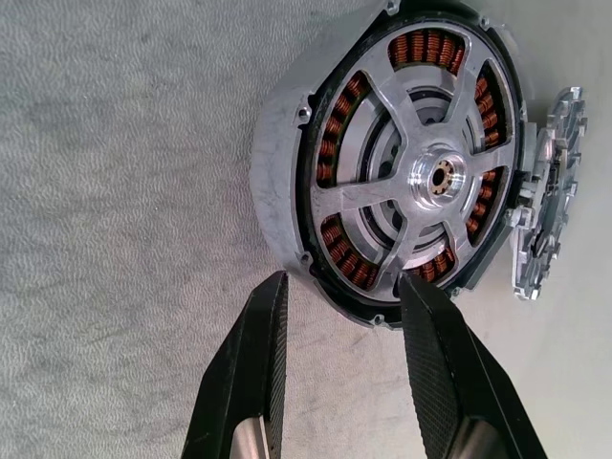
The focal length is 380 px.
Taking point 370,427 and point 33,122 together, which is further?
point 370,427

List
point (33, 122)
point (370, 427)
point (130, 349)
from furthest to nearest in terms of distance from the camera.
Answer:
point (370, 427) → point (130, 349) → point (33, 122)

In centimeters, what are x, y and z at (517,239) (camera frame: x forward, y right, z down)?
(15.7, 9.0, 0.4)

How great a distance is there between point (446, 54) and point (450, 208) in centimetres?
4.7

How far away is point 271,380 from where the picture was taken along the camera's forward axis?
66 mm

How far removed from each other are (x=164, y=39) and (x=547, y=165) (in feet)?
0.515

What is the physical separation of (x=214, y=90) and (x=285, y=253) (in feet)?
0.164

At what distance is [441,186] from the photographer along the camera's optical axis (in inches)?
4.63

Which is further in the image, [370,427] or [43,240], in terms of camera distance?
[370,427]

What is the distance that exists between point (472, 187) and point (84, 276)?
12.4 centimetres

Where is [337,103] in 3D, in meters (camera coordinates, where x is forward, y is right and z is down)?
(0.096, 0.009, -0.032)

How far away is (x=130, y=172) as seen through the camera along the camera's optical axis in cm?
10.0

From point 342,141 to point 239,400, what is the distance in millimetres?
69

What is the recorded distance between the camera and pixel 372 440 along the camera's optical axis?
184mm

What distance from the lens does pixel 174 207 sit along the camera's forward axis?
108 mm

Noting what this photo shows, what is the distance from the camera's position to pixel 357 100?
10.0 cm

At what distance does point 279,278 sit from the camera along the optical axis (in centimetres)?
9.3

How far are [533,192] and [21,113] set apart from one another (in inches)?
7.16

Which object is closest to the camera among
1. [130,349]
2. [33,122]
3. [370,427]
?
[33,122]

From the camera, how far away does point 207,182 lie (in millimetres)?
111

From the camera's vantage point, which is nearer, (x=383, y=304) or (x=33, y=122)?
(x=33, y=122)

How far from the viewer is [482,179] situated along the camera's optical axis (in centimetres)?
13.1

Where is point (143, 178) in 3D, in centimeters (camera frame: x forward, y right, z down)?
(10.2, -4.3, -1.4)
